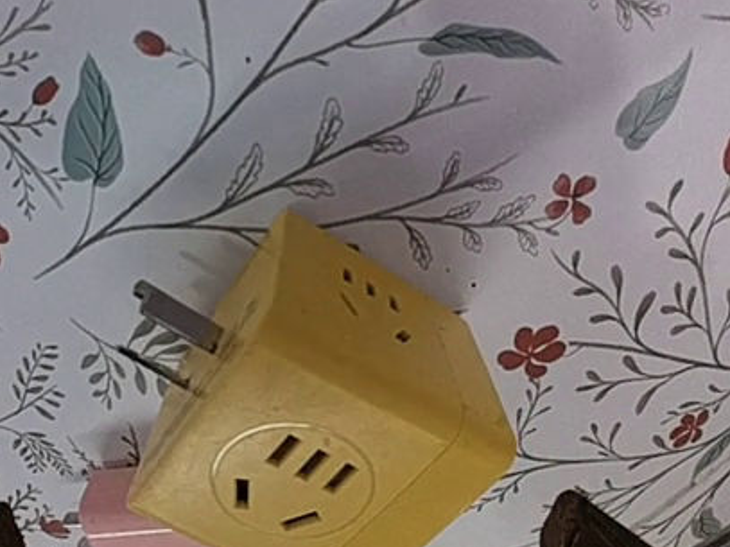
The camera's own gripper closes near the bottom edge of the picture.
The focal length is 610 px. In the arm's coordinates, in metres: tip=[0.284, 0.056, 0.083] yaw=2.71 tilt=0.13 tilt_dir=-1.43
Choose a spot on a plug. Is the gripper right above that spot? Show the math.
Plug: at (330, 427)
Going straight down, the gripper lands at: (288, 477)
Error right in the image ≈ 0.008 m
Error up in the image ≈ 0.012 m
Image right, in the arm's axes = (cos(yaw), sin(yaw)) = (cos(2.71), sin(2.71)) = (-0.908, 0.418)
Image up, in the arm's axes = (-sin(yaw), cos(yaw)) = (-0.418, -0.908)
Move = error right · image right + error up · image up = 0.008 · (-0.908, 0.418) + 0.012 · (-0.418, -0.908) = (-0.012, -0.008) m
Goal = tip + move = (0.284, 0.056) + (-0.012, -0.008) = (0.272, 0.048) m
Distance to move = √((-0.012)² + (-0.008)²) = 0.014 m
Lined up (within 0.02 m)? 0.014 < 0.02, so yes
